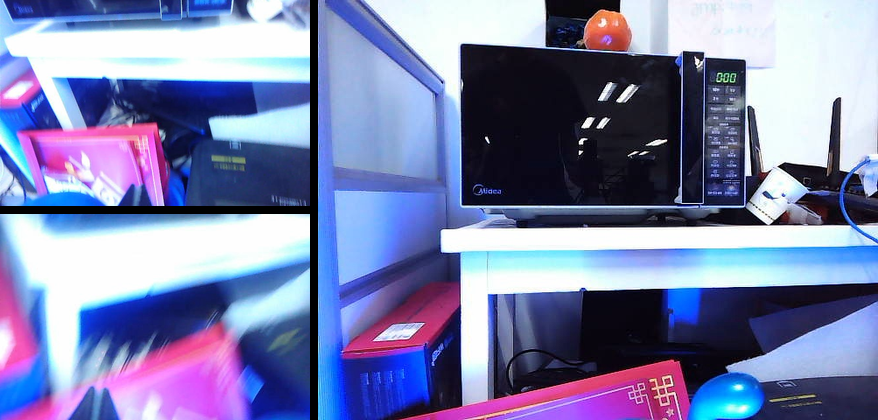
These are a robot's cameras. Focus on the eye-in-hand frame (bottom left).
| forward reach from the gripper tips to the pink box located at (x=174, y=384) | 28.4 centimeters |
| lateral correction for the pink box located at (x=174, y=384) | 8.5 centimeters to the right |
